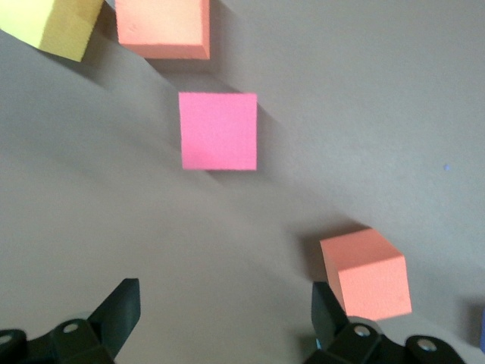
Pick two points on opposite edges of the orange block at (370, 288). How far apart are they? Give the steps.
True size ≈ 8.4 cm
Opposite edges: (358, 232), (377, 319)
Size in the image = √((377 − 358)² + (319 − 232)²) = 89 px
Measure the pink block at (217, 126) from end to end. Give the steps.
True size ≈ 5.8 cm
Opposite edges: (217, 93), (217, 169)
Size in the image = 169 − 93 = 76 px
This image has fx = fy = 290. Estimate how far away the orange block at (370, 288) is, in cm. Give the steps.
Distance = focal length × true size ÷ size in the image = 290 × 8.4 ÷ 89 = 27.4 cm
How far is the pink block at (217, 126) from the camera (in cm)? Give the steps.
Distance = focal length × true size ÷ size in the image = 290 × 5.8 ÷ 76 = 22.1 cm
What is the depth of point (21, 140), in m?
0.287
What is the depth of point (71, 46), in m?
0.247
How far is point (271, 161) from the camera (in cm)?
29.6
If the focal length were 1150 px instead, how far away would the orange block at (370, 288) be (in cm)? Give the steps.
Distance = focal length × true size ÷ size in the image = 1150 × 8.4 ÷ 89 = 108.5 cm
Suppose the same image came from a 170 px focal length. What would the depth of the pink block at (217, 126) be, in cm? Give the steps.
Distance = focal length × true size ÷ size in the image = 170 × 5.8 ÷ 76 = 13.0 cm
